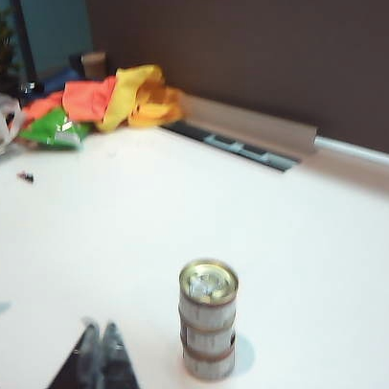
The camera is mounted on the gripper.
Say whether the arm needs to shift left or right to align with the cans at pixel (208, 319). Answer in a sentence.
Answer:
To center on the cans at pixel (208, 319), the arm must translate right.
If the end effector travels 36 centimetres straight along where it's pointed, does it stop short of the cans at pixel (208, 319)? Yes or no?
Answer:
no
